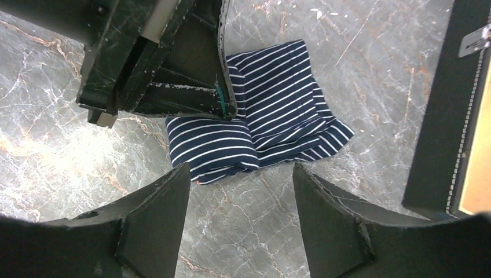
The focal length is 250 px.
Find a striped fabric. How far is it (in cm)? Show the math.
Pixel: (285, 128)
Opposite edges: (241, 53), (266, 166)
Size in the image = √((266 − 241)² + (166 − 53)²) = 116 px
Real size ≈ 9.8 cm
Distance = focal length × real size ÷ size in the image = 250 × 9.8 ÷ 116 = 21.1 cm
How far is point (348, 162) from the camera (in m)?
0.232
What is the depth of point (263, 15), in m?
0.234
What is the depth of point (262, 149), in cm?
20.6
